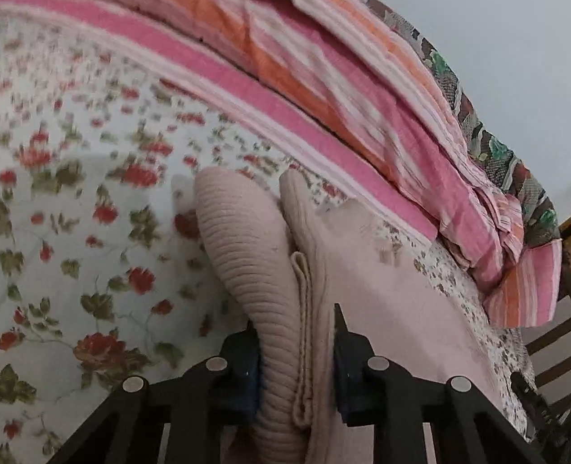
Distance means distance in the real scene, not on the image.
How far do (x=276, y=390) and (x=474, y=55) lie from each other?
763 mm

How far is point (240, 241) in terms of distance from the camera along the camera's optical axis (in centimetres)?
10.9

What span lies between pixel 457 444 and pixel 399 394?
0.076 ft

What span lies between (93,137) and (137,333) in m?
0.133

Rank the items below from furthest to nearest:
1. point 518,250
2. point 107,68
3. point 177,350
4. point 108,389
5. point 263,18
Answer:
point 518,250
point 263,18
point 107,68
point 177,350
point 108,389

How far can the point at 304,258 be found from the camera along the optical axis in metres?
0.114

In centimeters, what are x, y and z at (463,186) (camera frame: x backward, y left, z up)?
(-43.6, -33.2, 8.7)

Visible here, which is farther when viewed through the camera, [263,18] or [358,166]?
[358,166]

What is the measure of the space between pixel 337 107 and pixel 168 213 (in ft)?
0.962

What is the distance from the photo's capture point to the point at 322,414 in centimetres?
7.4

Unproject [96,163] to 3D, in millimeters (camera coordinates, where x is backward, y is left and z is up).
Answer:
(-138, 117, 43)

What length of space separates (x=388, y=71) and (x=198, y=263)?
13.82 inches

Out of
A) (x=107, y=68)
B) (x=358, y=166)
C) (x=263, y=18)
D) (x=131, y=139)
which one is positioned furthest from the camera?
(x=358, y=166)

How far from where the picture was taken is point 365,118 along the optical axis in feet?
1.191

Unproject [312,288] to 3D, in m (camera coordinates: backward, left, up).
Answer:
(-0.105, -0.010, -0.022)

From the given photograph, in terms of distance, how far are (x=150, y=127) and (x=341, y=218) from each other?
19.9 centimetres

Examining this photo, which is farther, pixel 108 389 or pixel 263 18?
pixel 263 18

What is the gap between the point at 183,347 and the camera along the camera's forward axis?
0.115m

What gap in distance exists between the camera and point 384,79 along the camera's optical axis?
1.077ft

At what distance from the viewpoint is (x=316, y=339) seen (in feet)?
0.300

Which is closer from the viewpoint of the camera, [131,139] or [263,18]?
[131,139]

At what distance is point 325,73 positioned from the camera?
1.056 feet

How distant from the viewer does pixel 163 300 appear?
0.122m
